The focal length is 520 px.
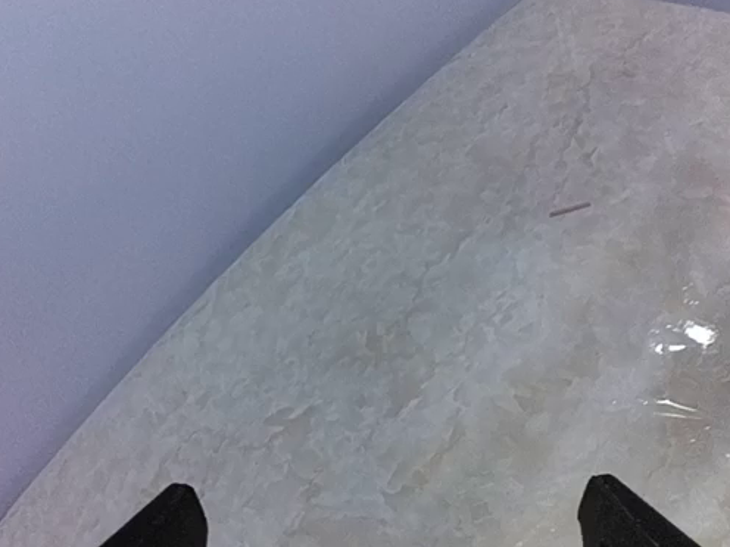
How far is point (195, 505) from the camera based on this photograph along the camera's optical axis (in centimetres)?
9.5

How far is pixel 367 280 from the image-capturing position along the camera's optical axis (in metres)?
0.455

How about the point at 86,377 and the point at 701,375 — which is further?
the point at 86,377

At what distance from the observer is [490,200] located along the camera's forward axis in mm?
449

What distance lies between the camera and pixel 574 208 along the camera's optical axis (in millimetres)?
402

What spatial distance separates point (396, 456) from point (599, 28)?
1.759 feet

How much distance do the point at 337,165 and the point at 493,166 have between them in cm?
18.9

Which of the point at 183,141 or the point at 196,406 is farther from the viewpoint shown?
the point at 183,141

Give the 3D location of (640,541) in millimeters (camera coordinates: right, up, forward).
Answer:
(43, -43, 67)

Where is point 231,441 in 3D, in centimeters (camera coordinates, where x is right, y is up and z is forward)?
(-11.1, -14.0, 41.0)

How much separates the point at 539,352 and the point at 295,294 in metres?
0.235

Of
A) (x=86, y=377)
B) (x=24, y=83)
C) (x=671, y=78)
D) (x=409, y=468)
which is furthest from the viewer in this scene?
(x=86, y=377)

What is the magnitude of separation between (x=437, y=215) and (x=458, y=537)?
10.95 inches

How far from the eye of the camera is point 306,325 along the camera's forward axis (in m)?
0.453

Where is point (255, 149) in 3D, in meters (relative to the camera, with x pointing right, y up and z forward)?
(-0.118, 0.132, 0.539)

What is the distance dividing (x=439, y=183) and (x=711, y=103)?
0.283m

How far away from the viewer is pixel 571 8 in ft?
1.949

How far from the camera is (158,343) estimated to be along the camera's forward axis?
1.739 feet

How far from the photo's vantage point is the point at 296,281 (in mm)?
494

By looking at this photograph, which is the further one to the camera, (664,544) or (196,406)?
(196,406)

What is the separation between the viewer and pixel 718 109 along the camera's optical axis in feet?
1.281

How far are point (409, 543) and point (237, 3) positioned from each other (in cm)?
48.8

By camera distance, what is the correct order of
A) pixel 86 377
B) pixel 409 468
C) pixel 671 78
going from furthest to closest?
1. pixel 86 377
2. pixel 671 78
3. pixel 409 468
